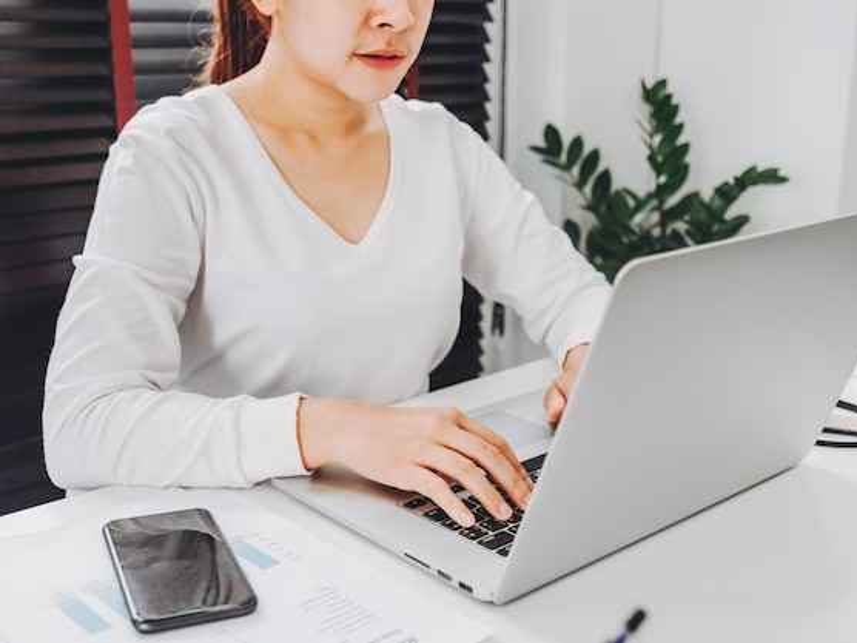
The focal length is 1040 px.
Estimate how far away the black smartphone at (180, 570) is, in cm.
73.2
